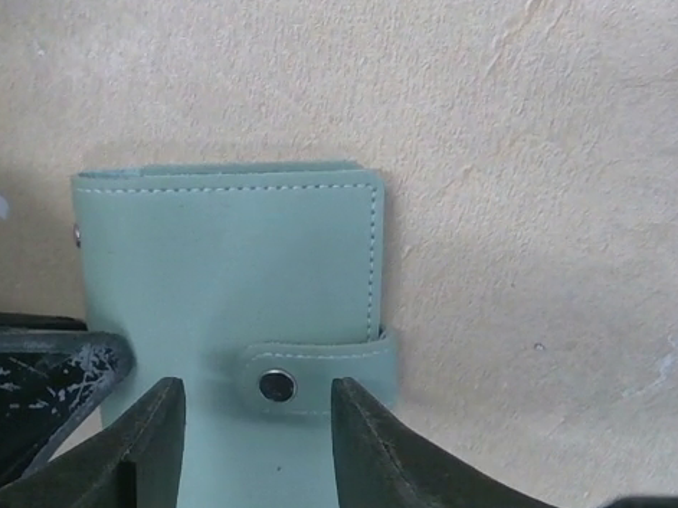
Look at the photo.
Would a 20 millimetres advance of the TCP along its approach vector fall short of the grey-green folding card holder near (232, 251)? Answer yes or no.
=> Yes.
How far do I shift left or right to line up with the grey-green folding card holder? A rough figure will do. Reply in plain English.
=> For the fingers to line up with the grey-green folding card holder, the hand should shift 6 millimetres left.
